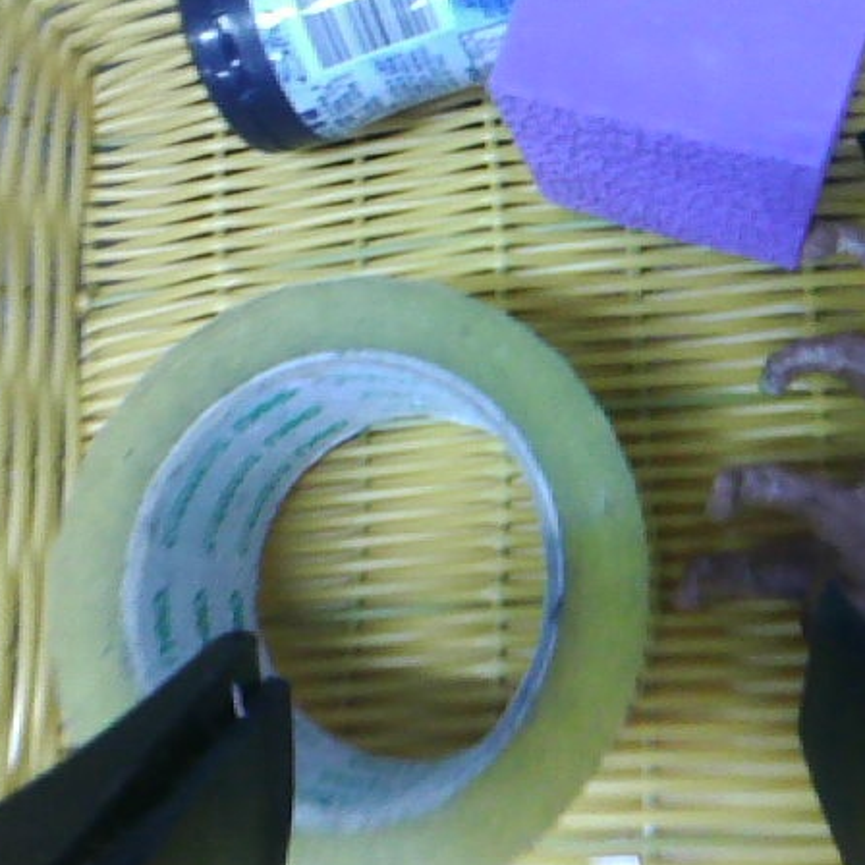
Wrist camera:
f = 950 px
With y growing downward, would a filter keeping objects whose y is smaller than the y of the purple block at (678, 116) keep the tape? no
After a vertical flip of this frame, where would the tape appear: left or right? left
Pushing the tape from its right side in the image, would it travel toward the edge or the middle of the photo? the edge
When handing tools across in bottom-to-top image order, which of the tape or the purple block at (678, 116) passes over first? the tape
